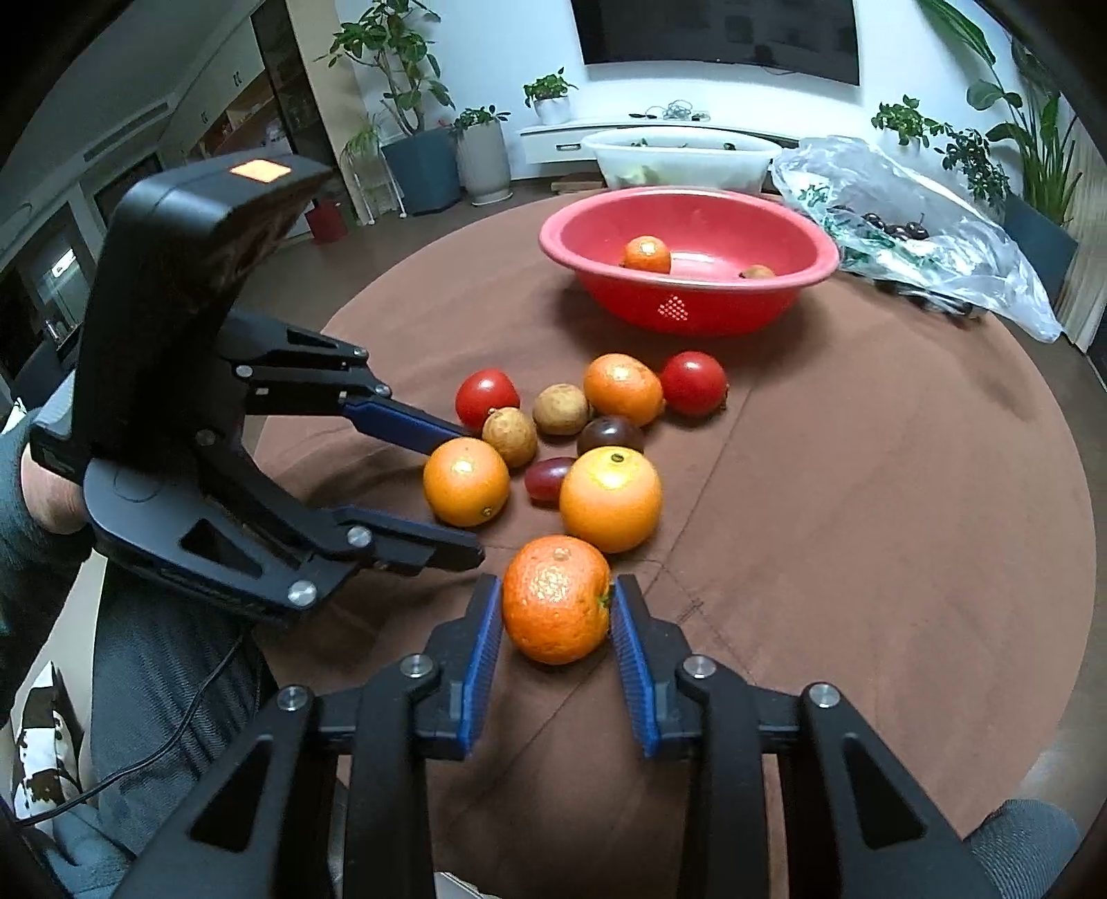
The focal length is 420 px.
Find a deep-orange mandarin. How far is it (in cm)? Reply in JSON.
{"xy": [557, 599], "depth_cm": 11.3}
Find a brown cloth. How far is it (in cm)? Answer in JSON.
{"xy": [865, 485], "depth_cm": 15.8}
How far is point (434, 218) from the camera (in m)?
2.052
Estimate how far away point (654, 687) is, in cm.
7.5
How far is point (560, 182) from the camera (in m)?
1.863
